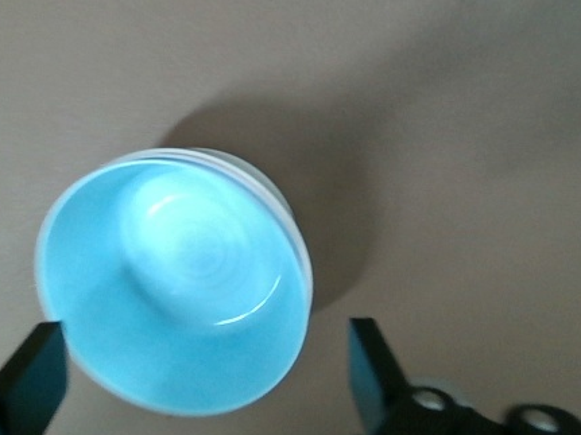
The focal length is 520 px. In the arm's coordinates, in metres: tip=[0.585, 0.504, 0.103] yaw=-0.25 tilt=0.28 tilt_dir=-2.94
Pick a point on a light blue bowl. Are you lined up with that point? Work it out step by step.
Light blue bowl: pixel (174, 278)
Going straight down, the gripper lands at: (257, 238)
Offset right in the image: about -0.039 m
Offset up in the image: about -0.023 m
Image right, in the arm's axes = (cos(yaw), sin(yaw)) = (cos(-0.25), sin(-0.25)) = (0.969, -0.247)
Image up, in the arm's axes = (-sin(yaw), cos(yaw)) = (0.247, 0.969)
Move = offset right * image right + offset up * image up = -0.039 * (0.969, -0.247) + (-0.023) * (0.247, 0.969) = (-0.043, -0.013) m
New position = tip + move = (0.585, 0.504) + (-0.043, -0.013) = (0.542, 0.491) m
Distance to move = sqrt((-0.043)^2 + (-0.013)^2) = 0.045 m
Lined up (within 0.02 m)? 0.045 >= 0.02, so no
